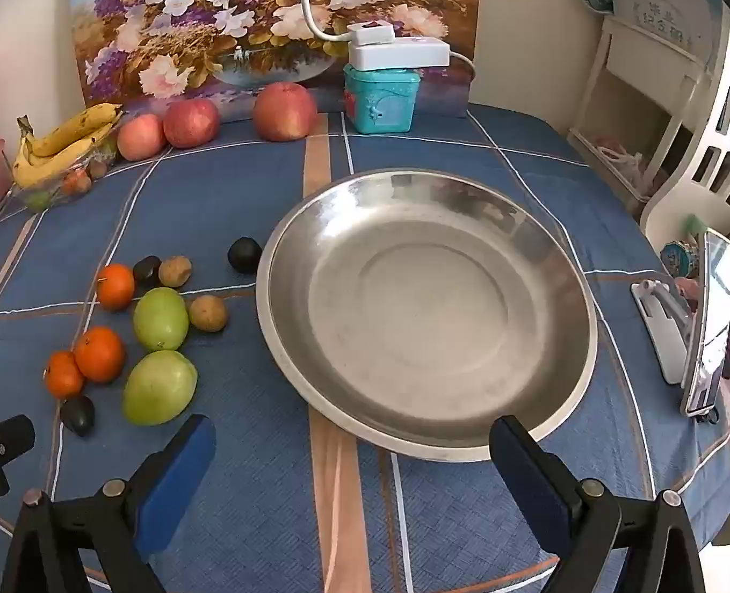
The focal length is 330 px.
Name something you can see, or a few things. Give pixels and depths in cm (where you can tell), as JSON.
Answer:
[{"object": "green mango", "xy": [159, 387], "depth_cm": 15.1}, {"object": "teal box", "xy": [379, 99], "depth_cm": 33.8}, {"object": "empty steel plate", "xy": [556, 299], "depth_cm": 22.5}, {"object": "flower painting", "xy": [266, 20]}, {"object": "stand", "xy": [663, 334]}]

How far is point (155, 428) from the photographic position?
16.3 cm

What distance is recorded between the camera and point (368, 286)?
23.8 centimetres

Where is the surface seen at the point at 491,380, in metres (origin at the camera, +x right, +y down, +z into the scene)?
(0.083, 0.053, 0.198)

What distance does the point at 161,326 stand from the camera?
0.567ft

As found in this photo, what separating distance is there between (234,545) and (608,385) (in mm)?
278

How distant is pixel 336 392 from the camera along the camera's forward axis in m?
0.18

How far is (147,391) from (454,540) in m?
0.19

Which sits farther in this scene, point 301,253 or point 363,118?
point 363,118

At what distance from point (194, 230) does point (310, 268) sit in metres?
0.12

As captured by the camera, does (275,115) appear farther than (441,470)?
Yes

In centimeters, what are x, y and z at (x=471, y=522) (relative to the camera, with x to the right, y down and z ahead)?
(6.1, 12.4, 14.4)

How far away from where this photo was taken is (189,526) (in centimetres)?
13.1

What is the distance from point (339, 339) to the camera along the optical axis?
8.25 inches

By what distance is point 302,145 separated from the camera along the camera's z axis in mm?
345

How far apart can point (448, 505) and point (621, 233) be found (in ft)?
1.22

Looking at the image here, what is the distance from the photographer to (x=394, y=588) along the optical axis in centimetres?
12.1

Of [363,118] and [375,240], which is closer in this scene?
[375,240]
